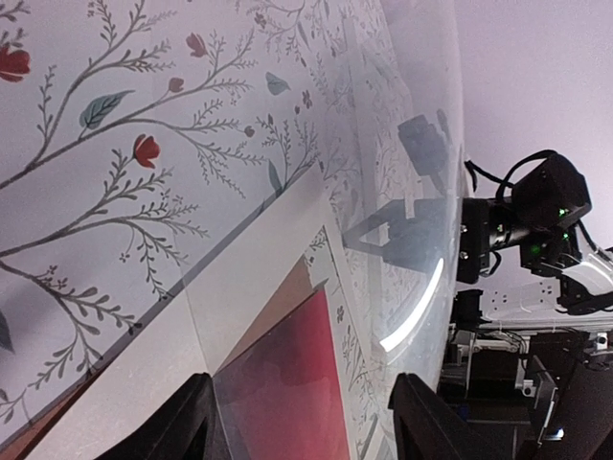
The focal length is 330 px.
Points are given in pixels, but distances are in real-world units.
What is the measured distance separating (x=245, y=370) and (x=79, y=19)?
20.7 centimetres

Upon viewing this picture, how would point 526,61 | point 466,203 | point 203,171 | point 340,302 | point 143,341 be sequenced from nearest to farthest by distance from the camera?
point 143,341 → point 203,171 → point 466,203 → point 340,302 → point 526,61

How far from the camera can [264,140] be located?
21.7cm

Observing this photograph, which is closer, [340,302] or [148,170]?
[148,170]

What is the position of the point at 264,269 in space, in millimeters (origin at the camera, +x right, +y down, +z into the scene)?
(-25, 29, 208)

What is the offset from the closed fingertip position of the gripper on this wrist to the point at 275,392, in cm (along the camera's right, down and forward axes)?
(-2.0, 6.5, 11.4)

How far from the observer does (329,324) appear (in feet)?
0.920

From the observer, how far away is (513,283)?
807 millimetres

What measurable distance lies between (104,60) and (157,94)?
33 mm

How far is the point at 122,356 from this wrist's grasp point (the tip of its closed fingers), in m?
0.082

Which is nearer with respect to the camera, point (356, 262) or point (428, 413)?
point (428, 413)

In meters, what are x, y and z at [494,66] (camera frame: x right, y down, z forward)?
(0.435, -0.361, 0.596)

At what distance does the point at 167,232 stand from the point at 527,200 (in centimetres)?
29.6

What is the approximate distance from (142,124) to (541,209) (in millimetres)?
313

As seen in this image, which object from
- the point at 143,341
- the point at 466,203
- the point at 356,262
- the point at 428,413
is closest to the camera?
the point at 428,413

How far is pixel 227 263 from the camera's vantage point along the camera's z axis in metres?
0.179

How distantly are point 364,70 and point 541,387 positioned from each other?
1036 millimetres

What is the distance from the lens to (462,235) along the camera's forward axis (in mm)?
235

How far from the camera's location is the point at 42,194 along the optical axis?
94 millimetres

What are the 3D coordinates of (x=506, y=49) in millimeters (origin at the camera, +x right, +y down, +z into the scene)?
(457, -397, 565)

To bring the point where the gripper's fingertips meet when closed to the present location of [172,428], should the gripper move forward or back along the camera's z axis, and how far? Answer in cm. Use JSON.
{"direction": "back", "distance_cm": 3.1}

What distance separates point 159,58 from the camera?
0.461 ft

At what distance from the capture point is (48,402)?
0.085 meters

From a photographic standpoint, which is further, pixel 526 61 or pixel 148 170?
pixel 526 61

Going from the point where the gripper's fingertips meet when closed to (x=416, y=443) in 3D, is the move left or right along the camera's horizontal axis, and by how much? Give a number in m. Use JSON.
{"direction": "right", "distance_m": 0.031}

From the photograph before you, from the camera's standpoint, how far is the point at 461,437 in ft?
0.184

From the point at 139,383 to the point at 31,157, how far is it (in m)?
0.105
